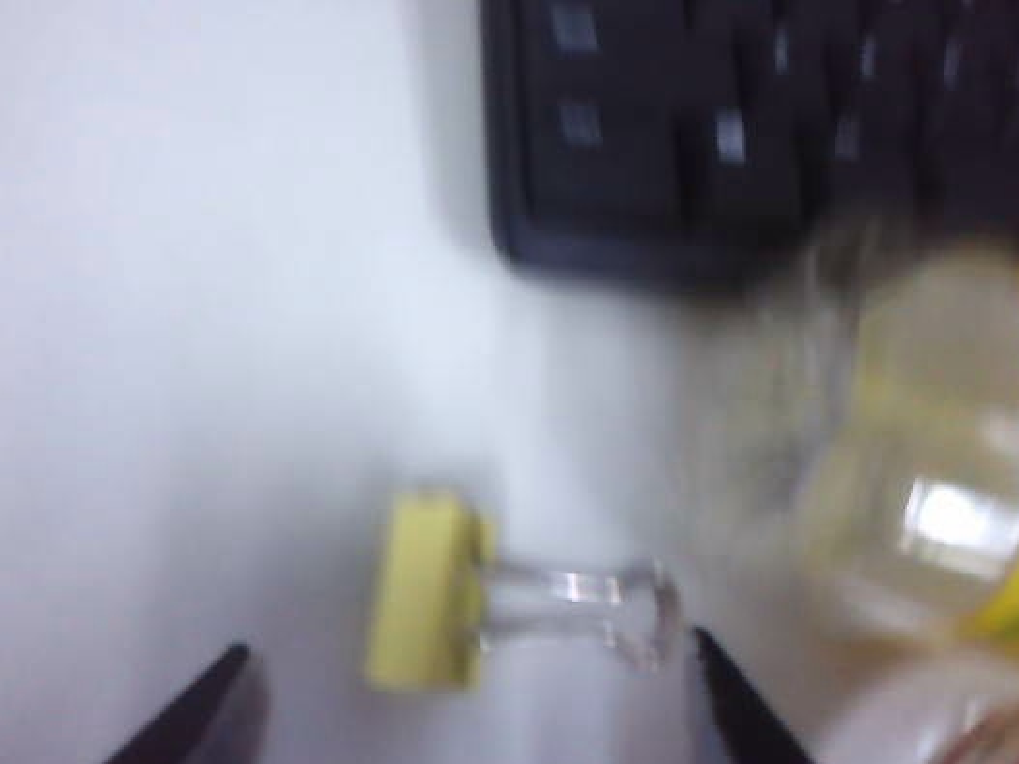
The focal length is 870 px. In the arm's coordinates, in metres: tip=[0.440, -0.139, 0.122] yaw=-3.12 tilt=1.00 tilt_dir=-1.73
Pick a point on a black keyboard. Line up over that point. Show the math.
Black keyboard: at (749, 41)
Going straight down, the gripper lands at: (429, 679)
Offset right in the image ≈ 0.047 m
Offset up in the image ≈ 0.110 m
Image right, in the arm's axes = (cos(yaw), sin(yaw)) = (cos(-3.12), sin(-3.12)) = (-1.000, -0.022)
Image up, in the arm's axes = (-sin(yaw), cos(yaw)) = (0.022, -1.000)
Move = offset right * image right + offset up * image up = 0.047 * (-1.000, -0.022) + 0.110 * (0.022, -1.000) = (-0.045, -0.111) m
New position = tip + move = (0.440, -0.139) + (-0.045, -0.111) = (0.395, -0.250) m
Length of the move = sqrt((-0.045)^2 + (-0.111)^2) = 0.120 m
Lined up before the move (within 0.02 m)? 0.120 >= 0.02, so no
